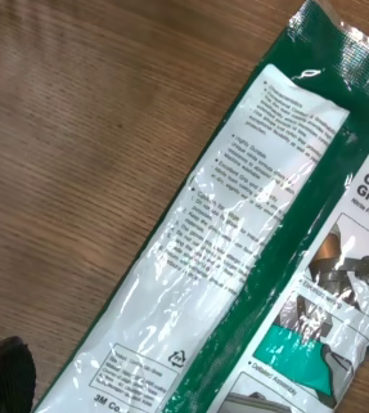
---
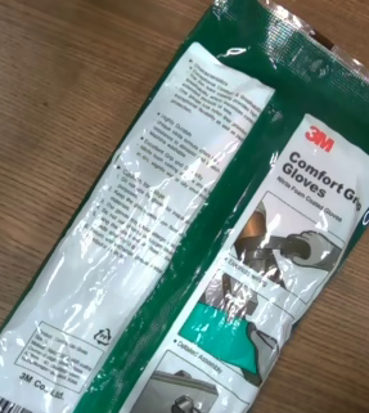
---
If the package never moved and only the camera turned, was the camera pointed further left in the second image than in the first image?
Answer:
no
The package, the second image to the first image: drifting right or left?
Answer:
right
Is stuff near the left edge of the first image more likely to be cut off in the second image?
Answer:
yes
